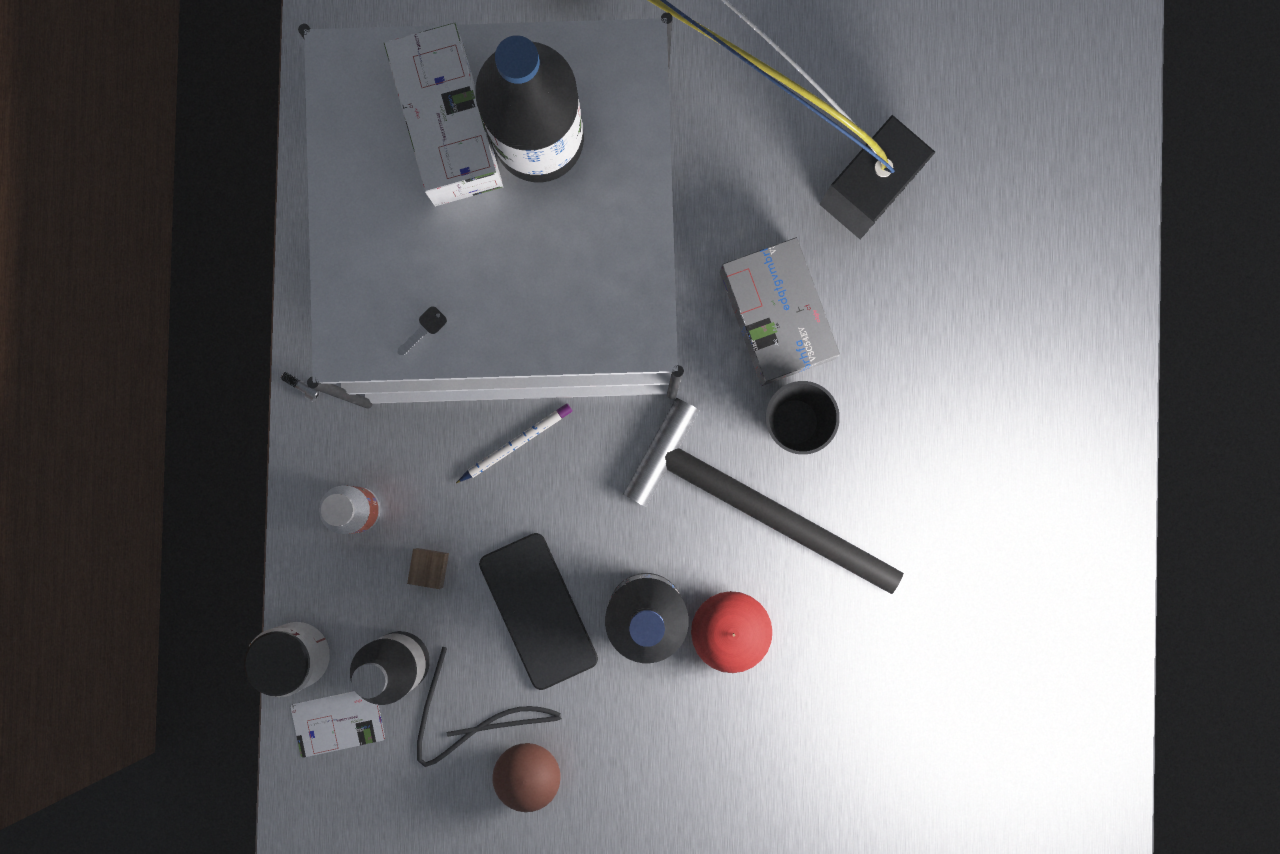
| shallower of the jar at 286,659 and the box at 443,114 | the box |
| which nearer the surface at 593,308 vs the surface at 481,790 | the surface at 593,308 |
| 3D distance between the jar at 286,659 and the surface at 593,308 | 0.48 meters |
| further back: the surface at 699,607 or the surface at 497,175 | the surface at 699,607 |
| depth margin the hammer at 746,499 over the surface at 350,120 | 0.30 meters |
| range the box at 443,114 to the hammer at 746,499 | 0.56 meters |
